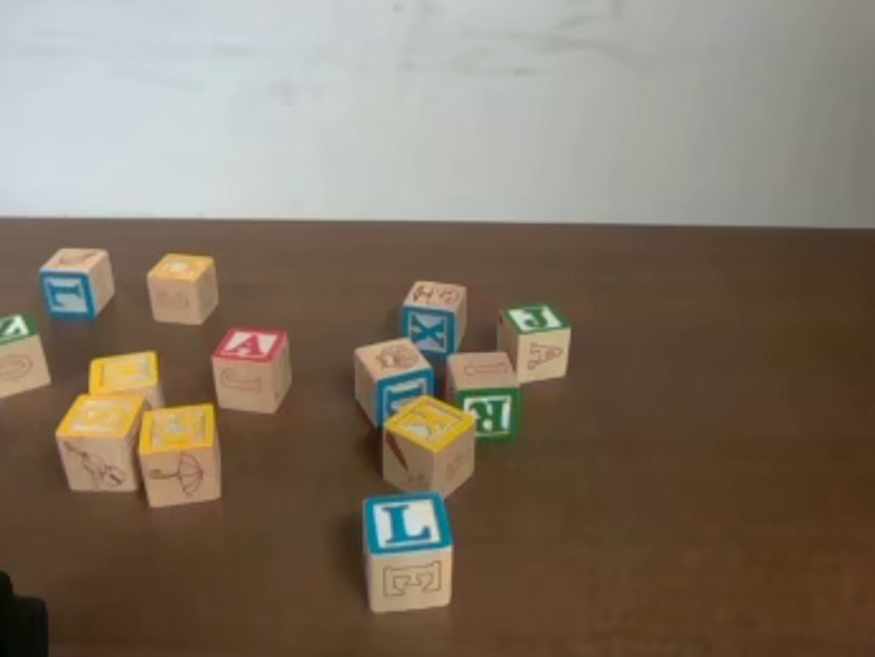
**Question:** Please check if the block @ 409,523's width goes beyond 1 cm. Answer yes or no.
**Answer:** Yes.

**Question:** What's the depth to the block @ 409,523? Round it.
**Answer:** Around 30 cm.

